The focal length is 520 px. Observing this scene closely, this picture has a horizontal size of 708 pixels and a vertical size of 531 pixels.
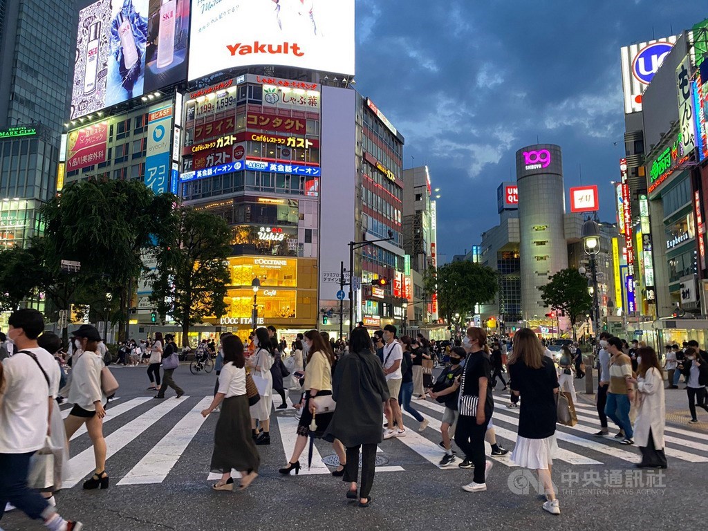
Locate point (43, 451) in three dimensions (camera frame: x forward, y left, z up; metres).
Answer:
(3.93, 2.34, -1.40)

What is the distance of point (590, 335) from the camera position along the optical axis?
225ft

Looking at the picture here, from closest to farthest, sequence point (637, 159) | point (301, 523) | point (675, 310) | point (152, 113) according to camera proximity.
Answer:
point (301, 523) < point (675, 310) < point (637, 159) < point (152, 113)

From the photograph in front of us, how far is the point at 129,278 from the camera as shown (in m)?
32.2

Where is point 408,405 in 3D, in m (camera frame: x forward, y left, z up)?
(9.94, -1.05, -2.67)

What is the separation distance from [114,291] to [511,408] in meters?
29.9

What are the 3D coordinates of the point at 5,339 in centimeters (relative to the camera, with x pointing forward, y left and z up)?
(1501, 1003, -214)

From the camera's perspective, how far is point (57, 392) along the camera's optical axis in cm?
414

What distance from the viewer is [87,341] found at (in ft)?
20.1

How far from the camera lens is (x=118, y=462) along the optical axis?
23.9 ft

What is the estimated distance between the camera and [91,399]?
19.4 ft

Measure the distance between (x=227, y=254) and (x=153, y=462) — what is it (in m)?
36.6

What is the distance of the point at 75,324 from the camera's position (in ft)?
215

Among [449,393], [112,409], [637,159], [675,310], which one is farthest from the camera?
[637,159]

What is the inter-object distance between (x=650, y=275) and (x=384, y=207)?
3215 centimetres

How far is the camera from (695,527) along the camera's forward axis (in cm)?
464

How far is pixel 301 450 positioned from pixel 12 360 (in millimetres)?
3607

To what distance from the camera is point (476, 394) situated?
5953mm

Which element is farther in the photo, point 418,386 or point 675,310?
point 675,310

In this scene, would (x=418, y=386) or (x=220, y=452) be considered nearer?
(x=220, y=452)

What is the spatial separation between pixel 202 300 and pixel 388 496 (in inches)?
1516

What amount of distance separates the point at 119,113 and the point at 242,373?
75072 mm

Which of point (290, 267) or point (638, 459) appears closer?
point (638, 459)
